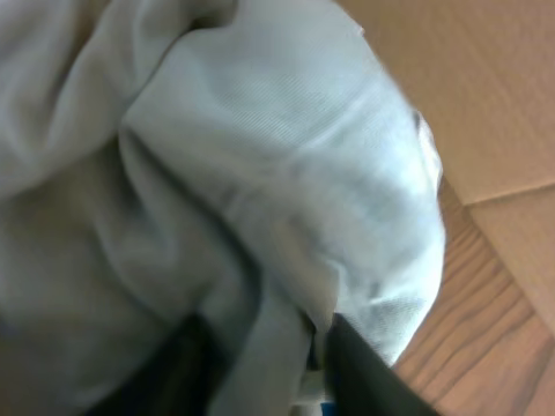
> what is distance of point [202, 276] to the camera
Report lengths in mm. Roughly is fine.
about 94 mm
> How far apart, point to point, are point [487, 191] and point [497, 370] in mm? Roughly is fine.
about 106 mm
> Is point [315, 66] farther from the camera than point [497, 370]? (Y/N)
N
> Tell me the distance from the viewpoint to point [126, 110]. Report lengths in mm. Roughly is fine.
about 92 mm
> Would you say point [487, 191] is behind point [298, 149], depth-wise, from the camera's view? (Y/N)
Y
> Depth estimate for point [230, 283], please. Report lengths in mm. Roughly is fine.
about 94 mm
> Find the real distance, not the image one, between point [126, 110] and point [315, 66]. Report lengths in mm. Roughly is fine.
about 48 mm
